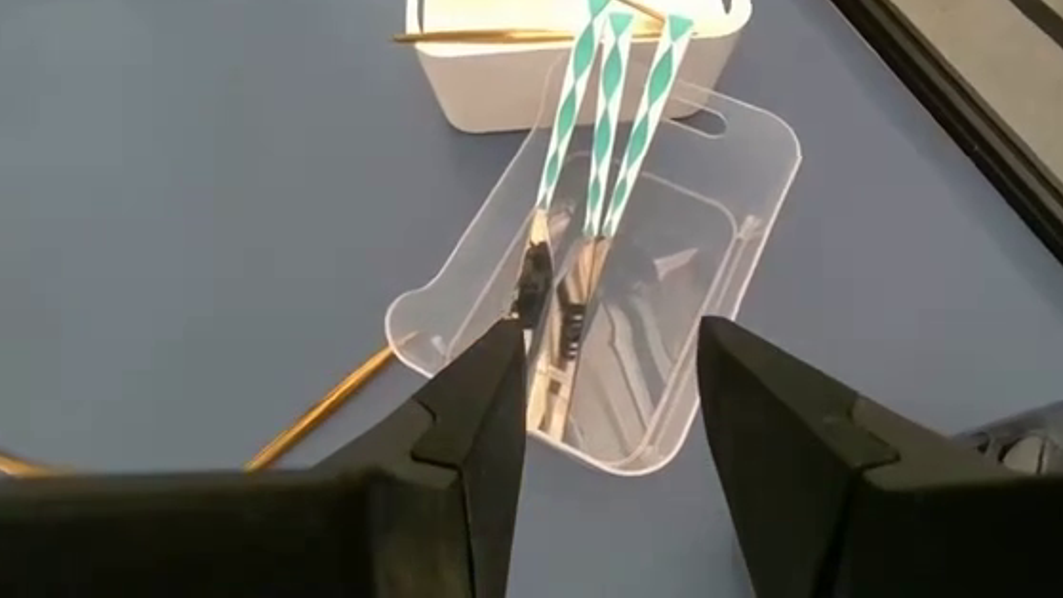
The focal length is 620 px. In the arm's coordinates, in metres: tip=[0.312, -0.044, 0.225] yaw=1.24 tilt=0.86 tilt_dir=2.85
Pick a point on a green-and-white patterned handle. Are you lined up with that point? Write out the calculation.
Green-and-white patterned handle: at (677, 27)
Spot straight below the gripper: (593, 507)
Offset right in the picture ≈ 0.050 m
Offset up in the picture ≈ 0.218 m
Picture right, in the arm's axes = (cos(yaw), sin(yaw)) = (cos(1.24), sin(1.24)) = (0.325, 0.946)
Picture up, in the arm's axes = (-sin(yaw), cos(yaw)) = (-0.946, 0.325)
Move = offset right × picture right + offset up × picture up = 0.050 × (0.325, 0.946) + 0.218 × (-0.946, 0.325) = (-0.190, 0.118) m
New position = tip + move = (0.312, -0.044) + (-0.190, 0.118) = (0.122, 0.074) m
Distance to move = √((-0.190)² + 0.118²) = 0.224 m
Lined up (within 0.02 m)? 0.224 ≥ 0.02, so no
